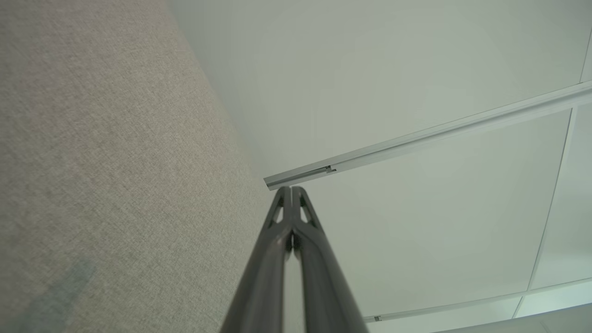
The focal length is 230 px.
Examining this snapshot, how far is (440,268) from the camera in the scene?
957mm

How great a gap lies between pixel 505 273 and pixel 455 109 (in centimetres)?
82.4

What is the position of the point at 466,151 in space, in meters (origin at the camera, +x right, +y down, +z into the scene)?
(0.532, -0.028, 0.696)

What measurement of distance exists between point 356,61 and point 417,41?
6.04 inches

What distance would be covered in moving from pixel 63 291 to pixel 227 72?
599mm

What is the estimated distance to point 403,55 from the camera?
0.578m

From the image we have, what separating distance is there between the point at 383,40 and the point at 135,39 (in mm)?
542

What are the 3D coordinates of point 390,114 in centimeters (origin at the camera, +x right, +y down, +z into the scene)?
(27.3, -13.2, 65.7)

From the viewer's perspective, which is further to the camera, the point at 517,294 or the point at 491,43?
the point at 517,294

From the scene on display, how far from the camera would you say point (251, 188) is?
0.365 metres

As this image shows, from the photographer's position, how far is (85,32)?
169 mm

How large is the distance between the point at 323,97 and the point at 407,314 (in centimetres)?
115.4

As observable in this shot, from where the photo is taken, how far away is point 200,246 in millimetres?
217

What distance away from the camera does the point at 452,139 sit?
66.3cm

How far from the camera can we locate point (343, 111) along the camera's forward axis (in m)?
0.664

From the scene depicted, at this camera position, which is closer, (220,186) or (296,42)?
(220,186)

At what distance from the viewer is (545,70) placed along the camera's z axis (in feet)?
1.833

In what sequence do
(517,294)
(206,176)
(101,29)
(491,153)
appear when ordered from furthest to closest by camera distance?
1. (517,294)
2. (491,153)
3. (206,176)
4. (101,29)

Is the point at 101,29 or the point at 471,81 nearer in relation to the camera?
the point at 101,29

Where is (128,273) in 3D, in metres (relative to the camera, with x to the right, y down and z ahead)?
(-0.111, 0.075, 0.150)

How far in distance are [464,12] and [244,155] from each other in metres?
0.605

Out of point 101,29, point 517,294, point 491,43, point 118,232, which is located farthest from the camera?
point 517,294

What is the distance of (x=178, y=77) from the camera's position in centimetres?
27.1
